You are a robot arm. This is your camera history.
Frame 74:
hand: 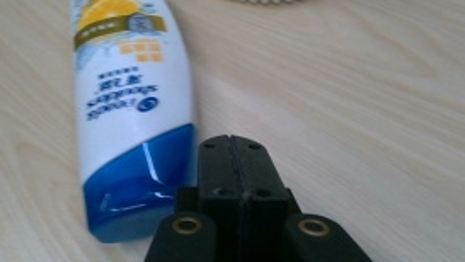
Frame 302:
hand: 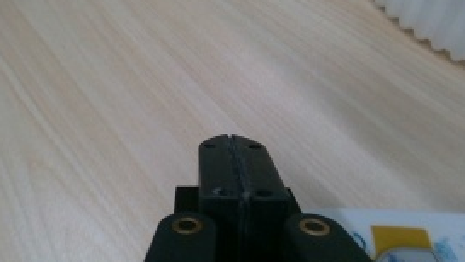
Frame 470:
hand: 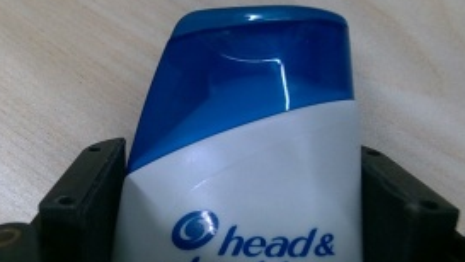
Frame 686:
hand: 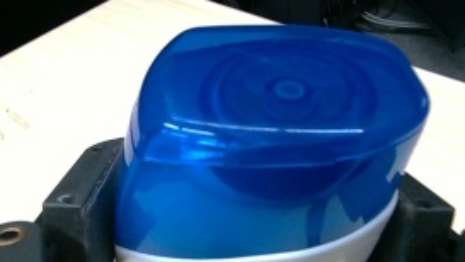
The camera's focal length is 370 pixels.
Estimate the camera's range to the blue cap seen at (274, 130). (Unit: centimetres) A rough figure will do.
6 centimetres
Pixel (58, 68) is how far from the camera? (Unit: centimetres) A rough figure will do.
44 centimetres
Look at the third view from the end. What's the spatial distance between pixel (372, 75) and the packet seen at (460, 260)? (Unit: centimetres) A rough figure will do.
8 centimetres
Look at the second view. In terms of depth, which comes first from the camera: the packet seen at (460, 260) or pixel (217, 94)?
the packet seen at (460, 260)
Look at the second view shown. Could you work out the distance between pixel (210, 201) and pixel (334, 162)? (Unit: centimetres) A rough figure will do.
8 centimetres
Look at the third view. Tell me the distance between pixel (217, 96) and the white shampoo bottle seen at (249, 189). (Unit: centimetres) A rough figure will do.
2 centimetres
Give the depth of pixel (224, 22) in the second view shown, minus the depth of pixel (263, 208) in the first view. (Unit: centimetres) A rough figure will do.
10 centimetres
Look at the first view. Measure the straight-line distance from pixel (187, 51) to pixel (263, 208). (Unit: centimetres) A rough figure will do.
16 centimetres
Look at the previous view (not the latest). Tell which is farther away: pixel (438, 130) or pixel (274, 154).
pixel (438, 130)
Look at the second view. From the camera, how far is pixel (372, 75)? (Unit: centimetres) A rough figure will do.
15 centimetres
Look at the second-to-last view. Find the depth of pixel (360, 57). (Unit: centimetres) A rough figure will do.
12 centimetres
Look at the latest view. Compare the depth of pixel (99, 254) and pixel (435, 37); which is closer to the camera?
pixel (99, 254)
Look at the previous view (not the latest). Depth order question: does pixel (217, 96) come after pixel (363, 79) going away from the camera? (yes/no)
no
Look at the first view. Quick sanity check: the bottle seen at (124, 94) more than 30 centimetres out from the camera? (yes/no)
no
